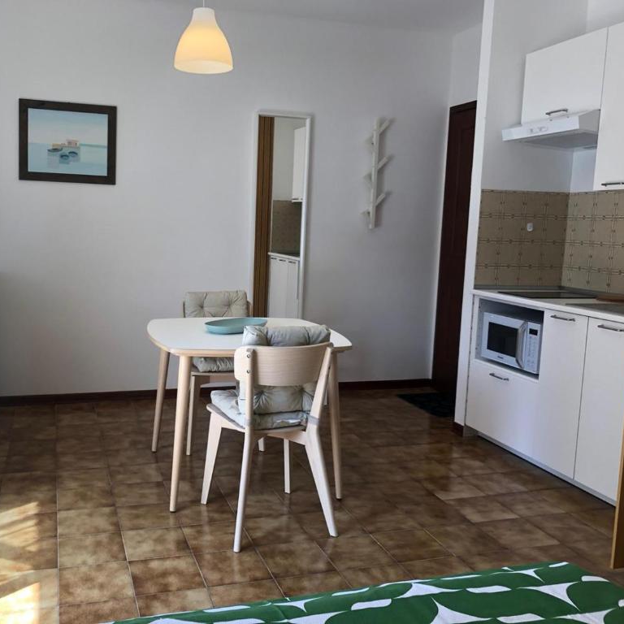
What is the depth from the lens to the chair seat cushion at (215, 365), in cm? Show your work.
Opposite edges: (193, 364), (233, 364)
Physical size parallel to the image plane ≈ 20.9 cm
Apparent size = 233 - 193 = 40 px
Focal length ≈ 700 px
Distance from the camera = focal length × physical size / apparent size = 700 × 20.9 / 40 = 365.7 cm
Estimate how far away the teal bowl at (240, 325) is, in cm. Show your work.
Opposite edges: (205, 325), (266, 322)
Physical size parallel to the image plane ≈ 29.6 cm
Apparent size = √((266 - 205)² + (325 - 322)²) = 61 px
Distance from the camera = focal length × physical size / apparent size = 700 × 29.6 / 61 = 339.7 cm
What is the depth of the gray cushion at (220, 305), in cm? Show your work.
Opposite edges: (182, 305), (248, 303)
Physical size parallel to the image plane ≈ 36.5 cm
Apparent size = √((248 - 182)² + (305 - 303)²) = 66 px
Distance from the camera = focal length × physical size / apparent size = 700 × 36.5 / 66 = 387.1 cm
